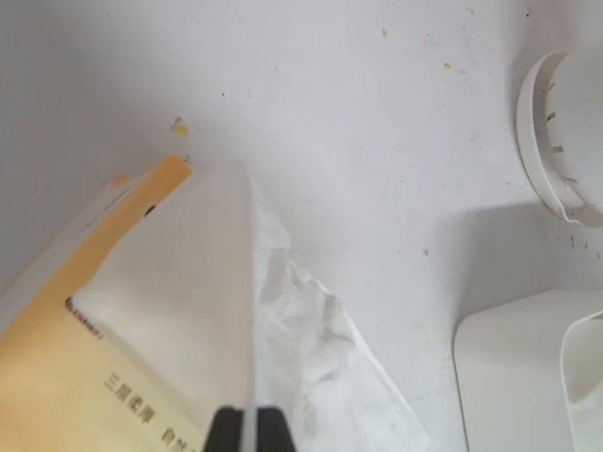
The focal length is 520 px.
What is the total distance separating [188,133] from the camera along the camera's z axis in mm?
222

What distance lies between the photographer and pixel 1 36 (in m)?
0.178

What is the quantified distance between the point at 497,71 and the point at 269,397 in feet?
0.986

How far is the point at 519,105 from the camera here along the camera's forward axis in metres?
0.365

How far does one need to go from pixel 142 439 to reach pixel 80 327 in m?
0.032

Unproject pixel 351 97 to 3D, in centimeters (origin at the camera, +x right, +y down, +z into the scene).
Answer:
(2.6, -6.6, 28.1)

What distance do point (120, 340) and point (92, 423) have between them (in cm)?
2.0

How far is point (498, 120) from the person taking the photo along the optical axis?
14.13 inches

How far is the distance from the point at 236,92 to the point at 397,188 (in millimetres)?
108

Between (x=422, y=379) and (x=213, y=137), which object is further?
(x=422, y=379)

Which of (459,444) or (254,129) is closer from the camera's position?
(254,129)

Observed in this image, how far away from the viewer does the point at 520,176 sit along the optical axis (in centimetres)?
36.7

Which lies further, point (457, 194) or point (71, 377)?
point (457, 194)

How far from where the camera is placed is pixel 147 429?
145mm

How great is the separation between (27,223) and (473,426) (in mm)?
242

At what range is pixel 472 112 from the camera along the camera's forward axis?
0.342m

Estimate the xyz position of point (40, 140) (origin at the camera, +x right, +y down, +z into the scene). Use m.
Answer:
(-0.098, -0.030, 0.186)

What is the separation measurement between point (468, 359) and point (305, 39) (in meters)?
0.180

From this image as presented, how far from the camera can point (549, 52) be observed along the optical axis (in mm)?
408

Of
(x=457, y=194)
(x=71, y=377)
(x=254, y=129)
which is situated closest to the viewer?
(x=71, y=377)

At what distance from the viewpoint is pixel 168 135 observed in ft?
0.710

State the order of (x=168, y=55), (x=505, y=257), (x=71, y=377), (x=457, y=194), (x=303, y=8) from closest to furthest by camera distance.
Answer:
1. (x=71, y=377)
2. (x=168, y=55)
3. (x=303, y=8)
4. (x=457, y=194)
5. (x=505, y=257)

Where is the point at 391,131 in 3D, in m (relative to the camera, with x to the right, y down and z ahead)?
(0.050, -0.051, 0.297)
